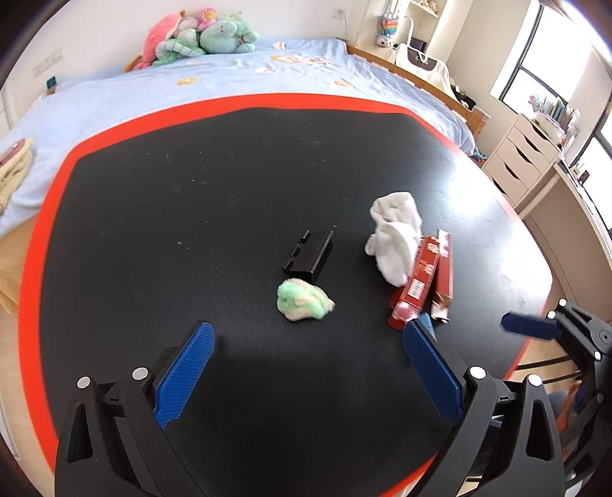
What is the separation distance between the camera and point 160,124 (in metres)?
0.247

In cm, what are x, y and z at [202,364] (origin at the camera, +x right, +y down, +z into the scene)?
(-5.1, 5.1, 9.8)

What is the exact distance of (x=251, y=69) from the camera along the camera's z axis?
610 millimetres

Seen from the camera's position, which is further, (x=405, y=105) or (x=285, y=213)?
(x=405, y=105)

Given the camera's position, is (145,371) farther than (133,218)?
No

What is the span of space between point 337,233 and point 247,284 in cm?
8.6

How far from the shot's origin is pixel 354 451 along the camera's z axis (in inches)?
4.33

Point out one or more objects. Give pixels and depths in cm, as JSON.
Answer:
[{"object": "green crumpled wad", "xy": [303, 298], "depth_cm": 14.1}, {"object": "black clip", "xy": [309, 252], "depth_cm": 16.7}, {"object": "white crumpled tissue", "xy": [396, 238], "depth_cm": 15.8}, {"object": "bed", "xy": [229, 80], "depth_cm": 52.3}]

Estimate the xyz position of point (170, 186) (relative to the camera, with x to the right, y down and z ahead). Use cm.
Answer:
(-13.2, -6.9, 19.0)

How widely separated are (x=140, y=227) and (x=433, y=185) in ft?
1.107

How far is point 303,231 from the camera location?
190 millimetres

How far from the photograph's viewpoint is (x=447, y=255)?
191mm

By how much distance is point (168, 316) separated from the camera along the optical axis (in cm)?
13.4

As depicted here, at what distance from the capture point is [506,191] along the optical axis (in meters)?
1.053

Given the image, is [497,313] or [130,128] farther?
[130,128]

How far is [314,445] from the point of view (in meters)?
0.110

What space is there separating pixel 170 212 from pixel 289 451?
0.201 metres

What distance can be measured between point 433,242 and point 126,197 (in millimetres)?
296
